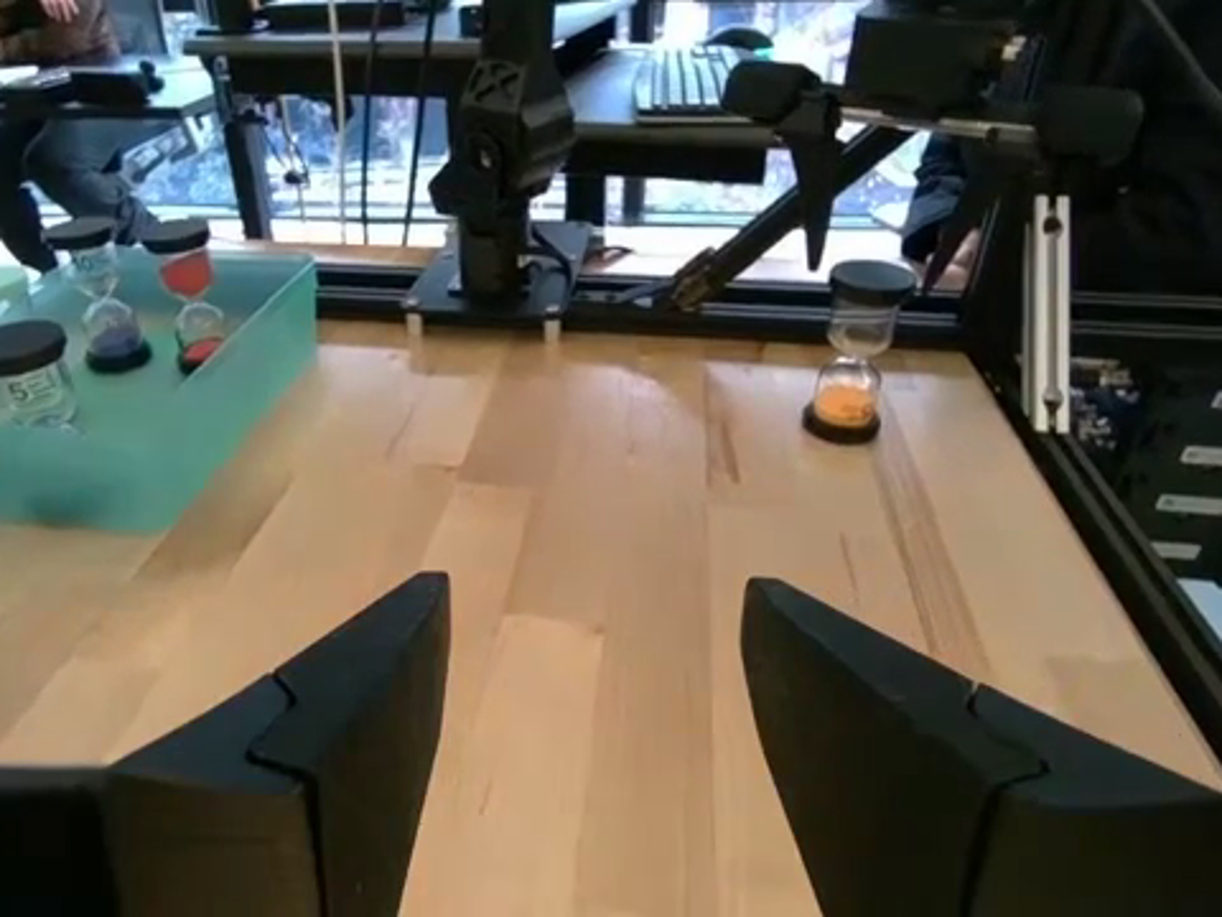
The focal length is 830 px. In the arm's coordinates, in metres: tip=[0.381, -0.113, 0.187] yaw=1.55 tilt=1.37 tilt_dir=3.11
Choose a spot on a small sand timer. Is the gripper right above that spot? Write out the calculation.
Small sand timer: at (851, 357)
Where the gripper would land: below the image
Gap right in the image ≈ 0.191 m
Gap up in the image ≈ 0.370 m
Image right, in the arm's axes = (cos(yaw), sin(yaw)) = (cos(1.55), sin(1.55)) = (0.021, 1.000)
Image up, in the arm's axes = (-sin(yaw), cos(yaw)) = (-1.000, 0.021)
Move = gap right × image right + gap up × image up = 0.191 × (0.021, 1.000) + 0.370 × (-1.000, 0.021) = (-0.366, 0.199) m
Goal = tip + move = (0.381, -0.113) + (-0.366, 0.199) = (0.015, 0.086) m
Distance to move = √((-0.366)² + 0.199²) = 0.417 m
Lined up (within 0.02 m)? 0.417 ≥ 0.02, so no
